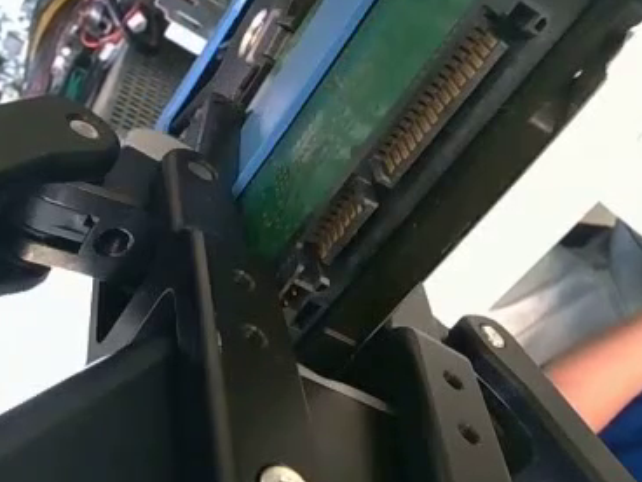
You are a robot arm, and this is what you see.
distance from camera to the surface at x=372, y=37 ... 11 cm.
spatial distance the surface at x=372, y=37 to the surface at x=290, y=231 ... 4 cm.
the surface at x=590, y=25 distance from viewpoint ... 9 cm.
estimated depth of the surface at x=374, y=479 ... 9 cm.
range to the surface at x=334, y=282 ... 11 cm.
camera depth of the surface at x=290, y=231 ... 11 cm.
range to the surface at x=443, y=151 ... 10 cm.
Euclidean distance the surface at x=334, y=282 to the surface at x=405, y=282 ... 1 cm.
